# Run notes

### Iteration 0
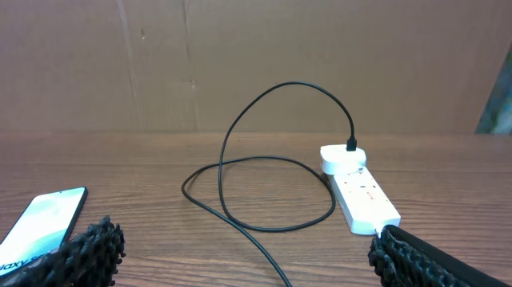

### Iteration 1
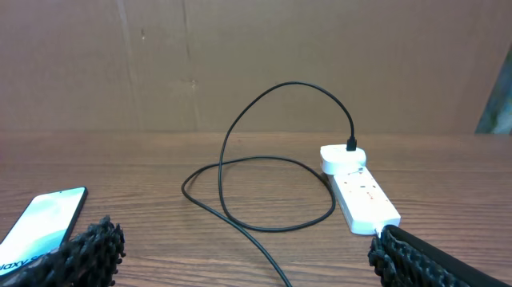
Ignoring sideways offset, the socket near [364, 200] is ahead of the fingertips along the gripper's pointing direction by 8.7 in.
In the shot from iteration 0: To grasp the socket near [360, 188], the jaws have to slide right.
